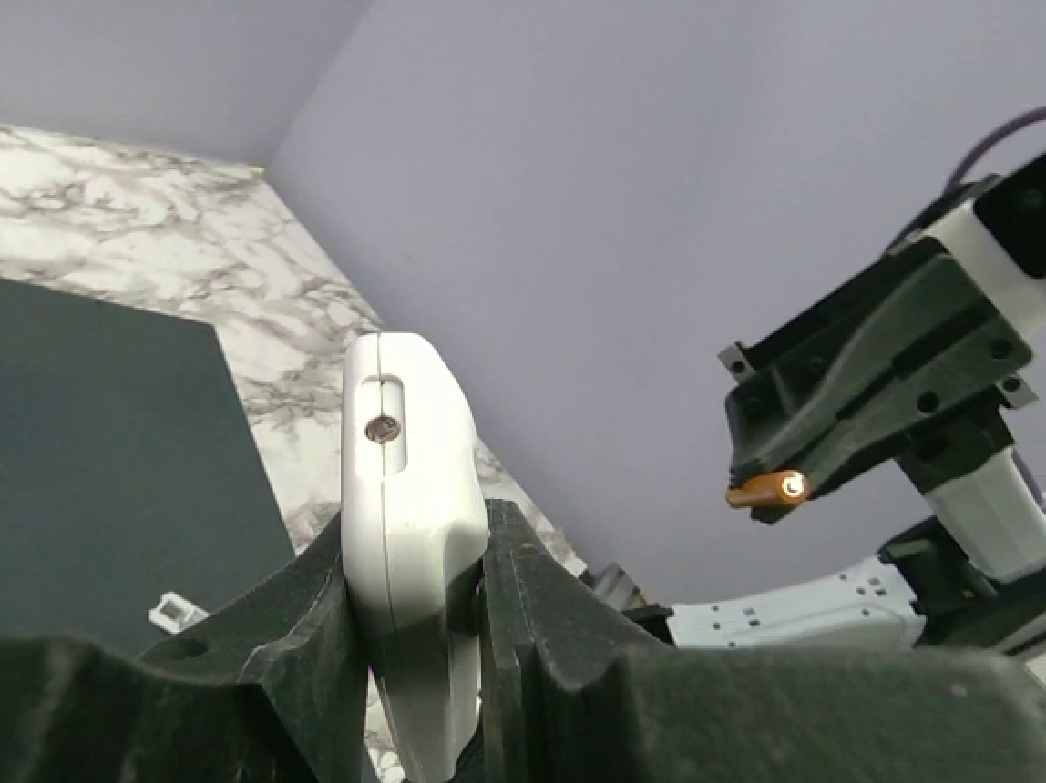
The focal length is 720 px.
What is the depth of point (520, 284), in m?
0.890
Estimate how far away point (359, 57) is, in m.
0.935
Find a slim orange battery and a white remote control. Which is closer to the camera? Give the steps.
Slim orange battery: pixel (773, 490), depth ≈ 23.6 cm
White remote control: pixel (412, 496), depth ≈ 9.9 cm
Compare the depths: 9.9 < 23.6
Closer: white remote control
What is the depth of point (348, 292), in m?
0.947
